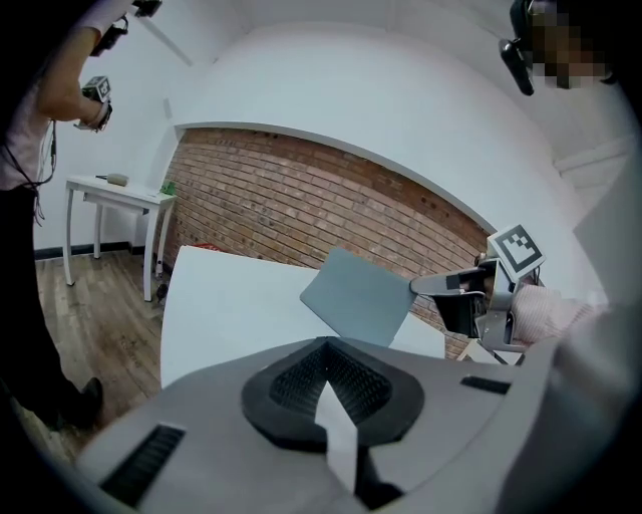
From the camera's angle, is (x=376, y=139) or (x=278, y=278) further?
(x=376, y=139)

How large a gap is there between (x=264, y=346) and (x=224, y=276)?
20.1cm

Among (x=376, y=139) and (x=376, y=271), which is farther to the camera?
(x=376, y=139)

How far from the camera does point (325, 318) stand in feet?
1.03

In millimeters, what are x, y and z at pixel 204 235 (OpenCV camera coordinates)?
(-943, -184, 1012)

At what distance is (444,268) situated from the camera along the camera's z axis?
2.713 feet

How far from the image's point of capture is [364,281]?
0.28m

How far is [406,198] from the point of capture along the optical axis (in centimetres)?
81.8

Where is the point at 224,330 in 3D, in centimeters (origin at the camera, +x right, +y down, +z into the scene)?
(-13.8, 10.1, 17.8)

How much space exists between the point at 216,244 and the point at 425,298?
152.9 centimetres

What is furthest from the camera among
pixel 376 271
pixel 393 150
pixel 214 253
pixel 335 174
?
pixel 335 174

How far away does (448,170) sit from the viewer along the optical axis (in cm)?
64.1

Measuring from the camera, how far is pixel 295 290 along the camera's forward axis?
40.1 cm

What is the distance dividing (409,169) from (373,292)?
77.4cm

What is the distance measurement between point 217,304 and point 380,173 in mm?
1003

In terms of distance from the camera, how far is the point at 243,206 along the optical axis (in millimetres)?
949

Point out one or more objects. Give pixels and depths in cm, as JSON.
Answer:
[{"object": "cover", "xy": [358, 296], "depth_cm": 28.4}]

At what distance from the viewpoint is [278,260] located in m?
0.95
